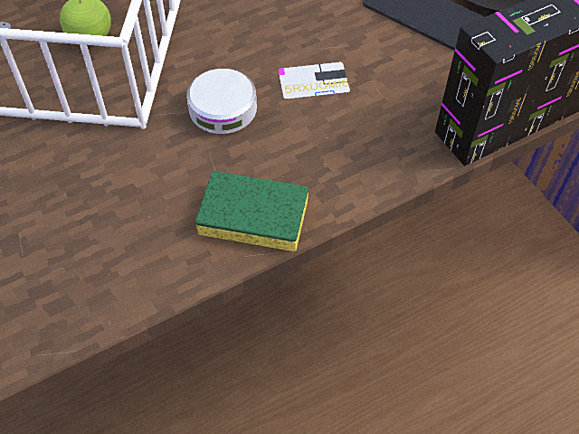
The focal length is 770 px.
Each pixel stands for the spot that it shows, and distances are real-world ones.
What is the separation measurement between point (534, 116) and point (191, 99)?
41.1cm

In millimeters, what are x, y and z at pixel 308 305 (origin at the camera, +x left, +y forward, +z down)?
(-43, 1715, 196)

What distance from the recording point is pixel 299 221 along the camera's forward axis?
0.847 meters

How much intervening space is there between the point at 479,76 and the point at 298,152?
235 mm

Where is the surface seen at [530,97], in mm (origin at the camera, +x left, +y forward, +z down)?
(-274, 875, -136)

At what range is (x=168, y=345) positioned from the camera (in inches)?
65.34

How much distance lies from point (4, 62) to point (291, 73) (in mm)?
380

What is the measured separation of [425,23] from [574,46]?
25.9cm

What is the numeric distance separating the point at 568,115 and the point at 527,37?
0.201m

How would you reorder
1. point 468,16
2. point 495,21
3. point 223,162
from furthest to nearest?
point 468,16
point 223,162
point 495,21

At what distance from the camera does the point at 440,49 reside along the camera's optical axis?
1.034 m

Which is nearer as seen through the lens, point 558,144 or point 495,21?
point 495,21

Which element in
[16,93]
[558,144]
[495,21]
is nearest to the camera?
[495,21]

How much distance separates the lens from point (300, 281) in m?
1.749

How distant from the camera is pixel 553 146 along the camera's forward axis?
1770 mm

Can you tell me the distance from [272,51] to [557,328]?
100.8 cm

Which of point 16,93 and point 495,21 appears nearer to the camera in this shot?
point 495,21

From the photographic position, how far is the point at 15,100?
0.981 m

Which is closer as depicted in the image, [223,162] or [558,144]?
[223,162]

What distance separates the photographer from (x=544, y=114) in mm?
927

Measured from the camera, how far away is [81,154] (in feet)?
3.059

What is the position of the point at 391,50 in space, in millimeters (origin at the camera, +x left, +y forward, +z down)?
(-137, 1033, -224)

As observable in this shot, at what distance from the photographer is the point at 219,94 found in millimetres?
940
